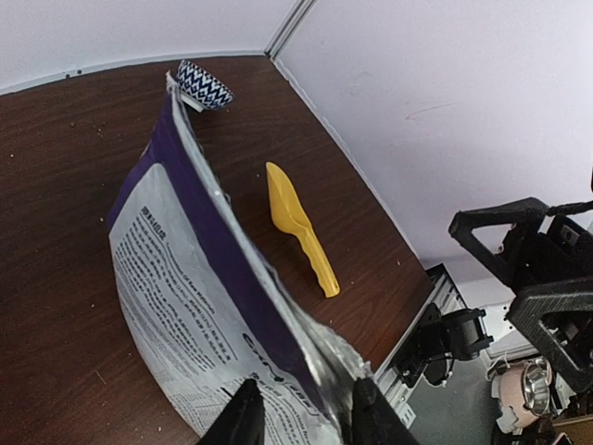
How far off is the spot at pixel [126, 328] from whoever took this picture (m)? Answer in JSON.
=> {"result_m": 0.313}
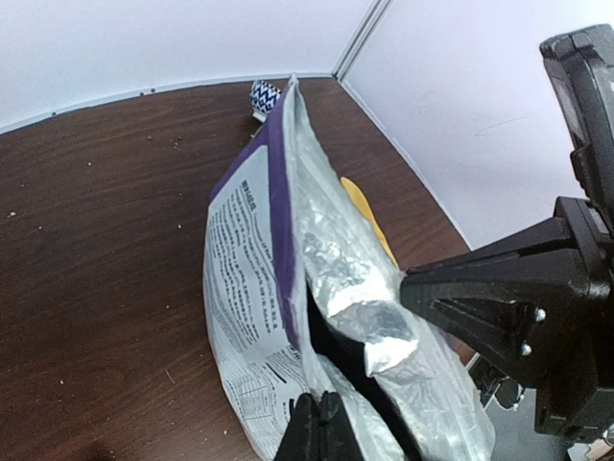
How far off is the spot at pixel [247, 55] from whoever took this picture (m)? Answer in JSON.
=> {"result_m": 0.600}
